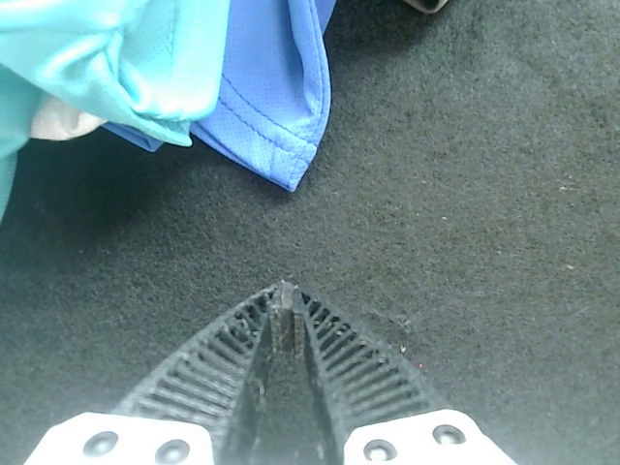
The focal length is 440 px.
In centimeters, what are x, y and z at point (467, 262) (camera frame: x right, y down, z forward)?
(5.3, 1.1, 14.3)

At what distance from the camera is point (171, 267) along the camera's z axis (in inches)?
5.78

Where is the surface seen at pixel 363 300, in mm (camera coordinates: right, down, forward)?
(19, 24, 143)

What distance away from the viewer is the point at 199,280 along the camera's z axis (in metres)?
0.146

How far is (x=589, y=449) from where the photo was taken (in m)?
0.133

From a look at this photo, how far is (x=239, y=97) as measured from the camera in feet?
0.469

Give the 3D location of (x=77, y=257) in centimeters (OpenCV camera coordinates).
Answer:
(-7.7, 1.0, 14.9)

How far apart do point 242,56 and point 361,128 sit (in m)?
0.045

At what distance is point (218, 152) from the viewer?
15.2 centimetres

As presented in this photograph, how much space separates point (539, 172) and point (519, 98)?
26 mm

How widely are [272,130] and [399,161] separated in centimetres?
4.4

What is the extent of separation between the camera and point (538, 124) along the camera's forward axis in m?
0.148

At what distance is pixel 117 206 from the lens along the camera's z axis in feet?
0.496

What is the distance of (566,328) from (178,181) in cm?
13.5

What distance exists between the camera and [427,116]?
150 millimetres

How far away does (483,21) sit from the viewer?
154 mm

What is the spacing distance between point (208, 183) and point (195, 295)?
0.125ft

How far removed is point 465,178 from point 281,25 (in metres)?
0.078
